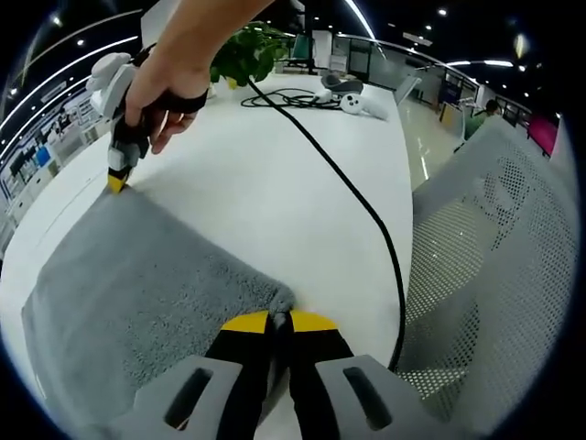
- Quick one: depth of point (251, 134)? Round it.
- Its depth is about 13 inches.
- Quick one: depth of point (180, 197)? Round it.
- Its depth is about 8 inches.
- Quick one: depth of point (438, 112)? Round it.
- Its depth is about 164 inches.
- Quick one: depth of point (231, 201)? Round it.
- Its depth is about 8 inches.
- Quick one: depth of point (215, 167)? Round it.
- Its depth is about 10 inches.
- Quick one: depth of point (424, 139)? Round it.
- Its depth is about 98 inches.
